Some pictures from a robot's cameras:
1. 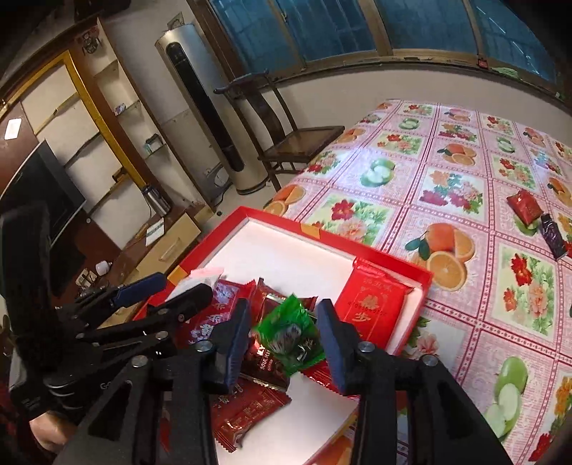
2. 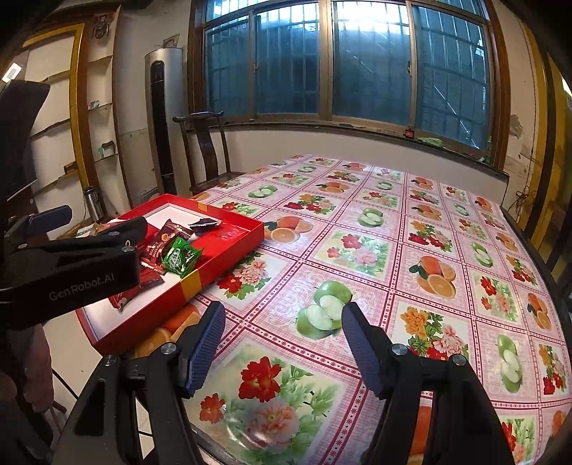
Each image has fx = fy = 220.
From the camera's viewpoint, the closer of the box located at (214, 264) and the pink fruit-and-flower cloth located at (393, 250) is the box.
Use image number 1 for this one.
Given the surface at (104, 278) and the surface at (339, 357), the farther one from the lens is the surface at (104, 278).
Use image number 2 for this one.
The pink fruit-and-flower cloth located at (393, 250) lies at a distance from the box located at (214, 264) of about 25 cm.
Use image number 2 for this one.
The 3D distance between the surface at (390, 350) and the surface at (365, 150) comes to 148 cm.
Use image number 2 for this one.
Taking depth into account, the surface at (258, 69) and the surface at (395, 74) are 113 cm apart.
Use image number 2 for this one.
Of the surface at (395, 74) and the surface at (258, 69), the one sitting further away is the surface at (258, 69).
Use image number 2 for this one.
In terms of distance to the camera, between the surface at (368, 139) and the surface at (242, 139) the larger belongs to the surface at (242, 139).
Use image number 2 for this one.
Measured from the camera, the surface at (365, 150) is 128 cm away.
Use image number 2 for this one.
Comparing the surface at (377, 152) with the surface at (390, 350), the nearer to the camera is the surface at (390, 350).
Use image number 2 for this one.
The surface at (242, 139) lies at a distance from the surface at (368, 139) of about 102 cm.
